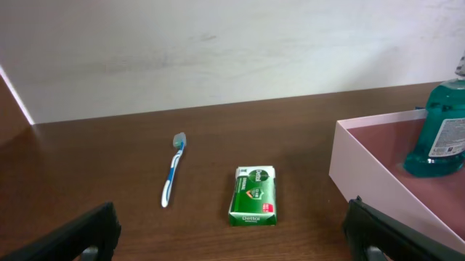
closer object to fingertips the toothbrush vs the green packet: The green packet
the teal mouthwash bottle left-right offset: 26.3 centimeters to the right
